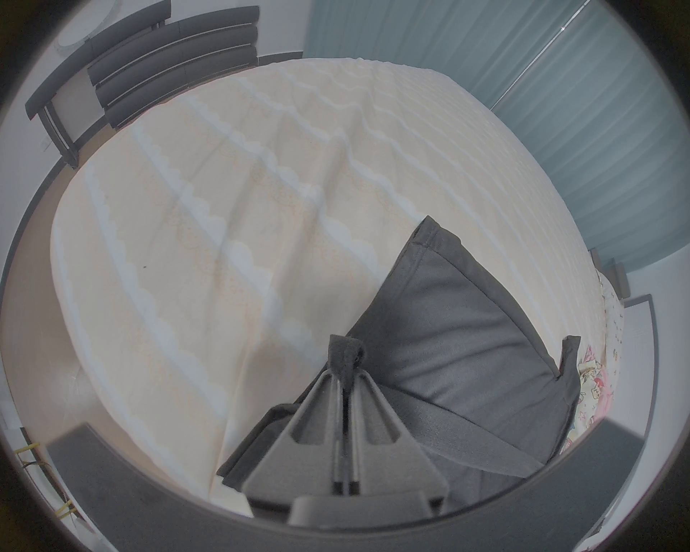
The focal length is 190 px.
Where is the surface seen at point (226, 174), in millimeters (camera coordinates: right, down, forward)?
(-103, -88, 134)

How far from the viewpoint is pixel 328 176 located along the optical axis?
15.6 centimetres

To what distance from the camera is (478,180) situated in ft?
0.785

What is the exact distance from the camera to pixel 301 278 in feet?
0.416

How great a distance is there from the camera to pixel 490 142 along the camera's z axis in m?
0.343

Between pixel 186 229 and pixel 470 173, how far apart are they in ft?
1.209

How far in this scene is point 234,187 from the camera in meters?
0.132

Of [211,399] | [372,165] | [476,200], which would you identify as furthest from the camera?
[476,200]

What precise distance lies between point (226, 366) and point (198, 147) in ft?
0.664

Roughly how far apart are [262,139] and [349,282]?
16.9 cm

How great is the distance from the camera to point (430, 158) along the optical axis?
21.7 cm

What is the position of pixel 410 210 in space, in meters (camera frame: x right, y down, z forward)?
(0.066, -0.065, 0.174)

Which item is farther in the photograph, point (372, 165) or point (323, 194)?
point (372, 165)

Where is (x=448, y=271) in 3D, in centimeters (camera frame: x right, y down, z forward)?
(9.5, -0.4, 15.8)

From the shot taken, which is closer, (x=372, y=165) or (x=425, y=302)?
(x=425, y=302)

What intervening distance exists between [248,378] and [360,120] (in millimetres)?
295

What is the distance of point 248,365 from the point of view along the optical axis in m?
0.103

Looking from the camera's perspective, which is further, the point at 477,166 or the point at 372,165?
the point at 477,166

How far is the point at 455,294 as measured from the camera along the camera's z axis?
154 mm

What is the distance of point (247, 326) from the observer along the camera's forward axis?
110 mm

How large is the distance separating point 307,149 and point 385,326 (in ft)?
0.590

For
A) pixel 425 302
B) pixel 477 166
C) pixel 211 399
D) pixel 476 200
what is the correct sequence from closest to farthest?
1. pixel 211 399
2. pixel 425 302
3. pixel 476 200
4. pixel 477 166

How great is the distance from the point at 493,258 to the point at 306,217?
0.222 meters
